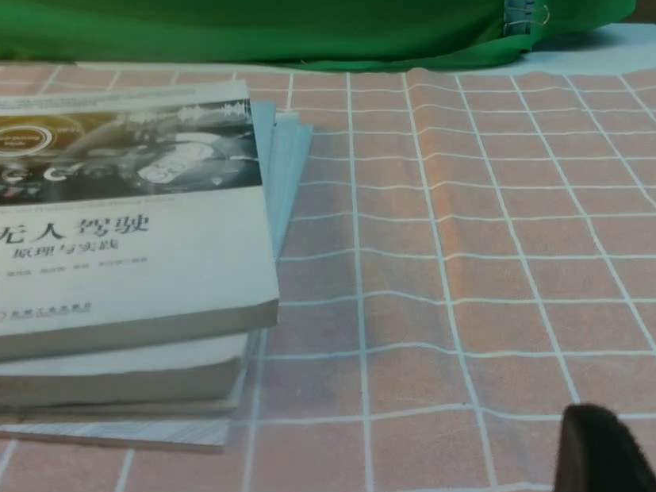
Would you say the surface at (227, 482) sits under 58 cm away from the camera?
Yep.
Find the distance between the surface at (604, 74) and the camera. Answer in cm.
59.0
Is the surface at (519, 467) located more distant from the camera compared to the surface at (295, 215)?
Nope.
How far is the surface at (604, 74) from the surface at (227, 482) in cm?
47.7
Say how far the surface at (295, 215) is from the surface at (519, 467). Answer in cm.
21.2
